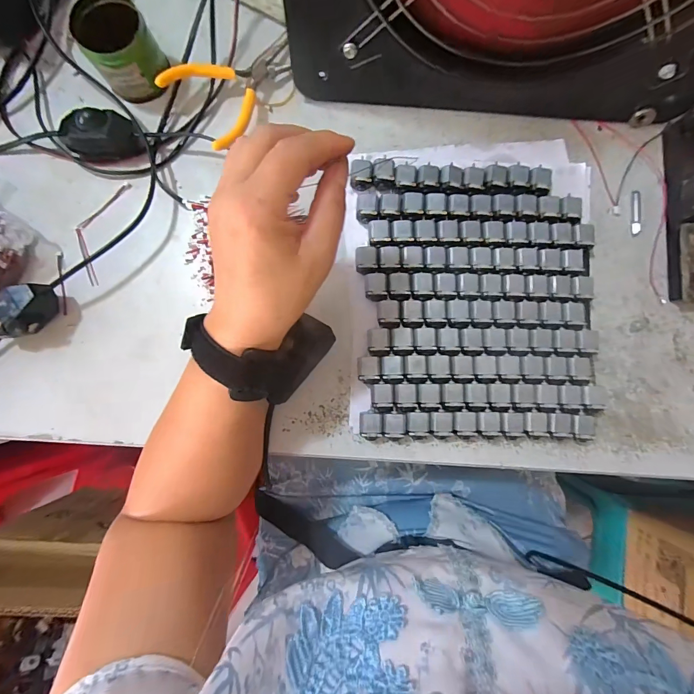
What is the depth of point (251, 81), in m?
0.309
